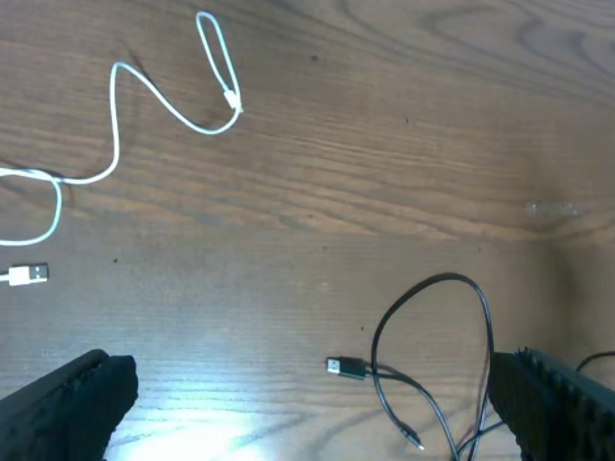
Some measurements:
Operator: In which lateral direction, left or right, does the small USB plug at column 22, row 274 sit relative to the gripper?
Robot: left
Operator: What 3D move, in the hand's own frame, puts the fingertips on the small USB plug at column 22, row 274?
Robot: 237 mm to the left; 112 mm down; 218 mm forward.
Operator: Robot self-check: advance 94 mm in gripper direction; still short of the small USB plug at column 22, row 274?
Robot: Yep.
